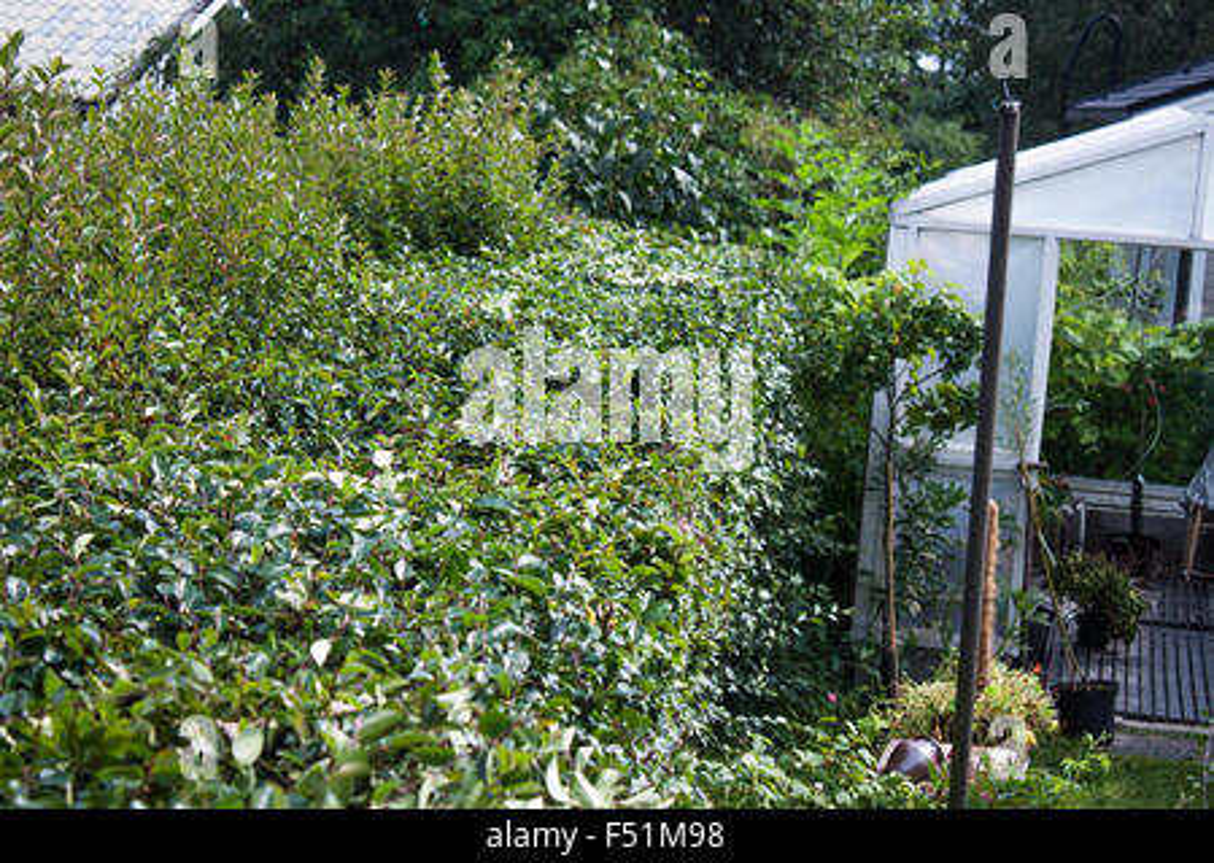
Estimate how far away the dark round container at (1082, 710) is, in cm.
624.2
